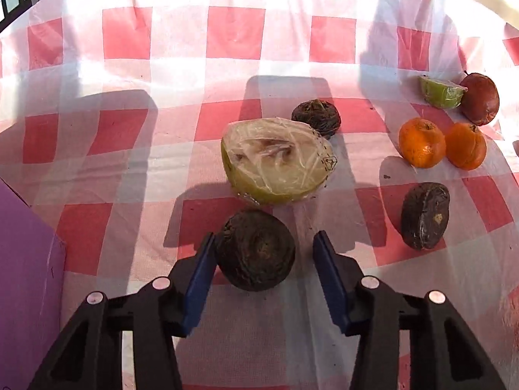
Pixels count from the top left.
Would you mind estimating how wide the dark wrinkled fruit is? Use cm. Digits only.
3.7
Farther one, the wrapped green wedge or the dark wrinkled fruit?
wrapped green wedge
